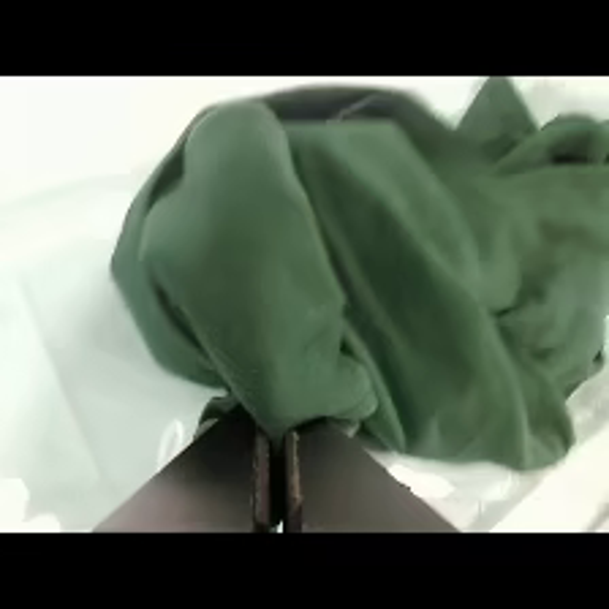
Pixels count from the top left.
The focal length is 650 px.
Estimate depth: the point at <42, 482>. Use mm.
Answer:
Approx. 255 millimeters.
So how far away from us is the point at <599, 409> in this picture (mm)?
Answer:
Approx. 467 millimeters.
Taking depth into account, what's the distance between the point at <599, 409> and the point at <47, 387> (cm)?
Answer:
Approx. 38.4 centimeters.
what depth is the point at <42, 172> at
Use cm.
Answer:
Approx. 25.5 centimeters.
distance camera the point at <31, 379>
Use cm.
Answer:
Approx. 25.3 centimeters.
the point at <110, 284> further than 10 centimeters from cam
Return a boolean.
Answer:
True
